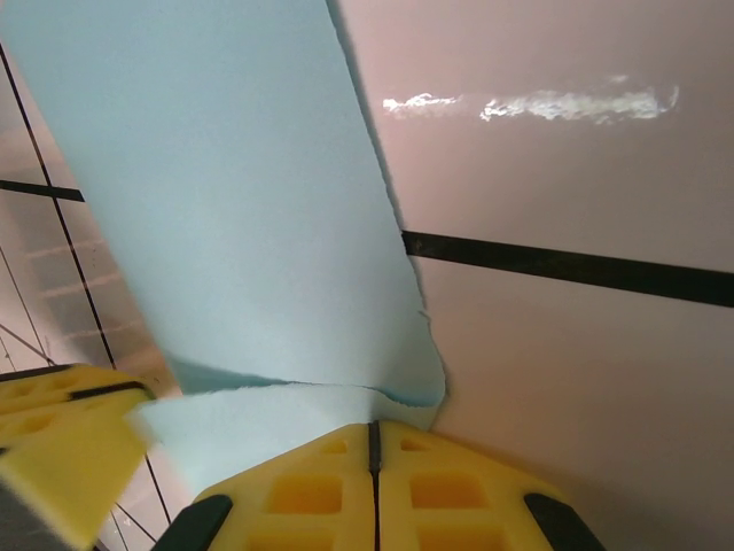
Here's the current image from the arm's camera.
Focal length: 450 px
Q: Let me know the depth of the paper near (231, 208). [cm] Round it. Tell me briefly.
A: 10 cm or so.
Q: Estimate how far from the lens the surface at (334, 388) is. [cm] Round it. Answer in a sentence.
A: It's about 10 cm away.
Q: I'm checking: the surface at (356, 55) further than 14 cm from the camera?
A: no
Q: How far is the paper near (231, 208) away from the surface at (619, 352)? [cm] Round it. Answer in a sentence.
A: It comes to 8 cm.
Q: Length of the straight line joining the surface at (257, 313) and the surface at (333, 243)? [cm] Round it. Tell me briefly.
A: About 3 cm, straight-line.
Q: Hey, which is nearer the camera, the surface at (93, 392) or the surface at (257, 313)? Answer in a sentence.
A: The surface at (257, 313) is nearer.
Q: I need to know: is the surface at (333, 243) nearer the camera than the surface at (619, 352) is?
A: no
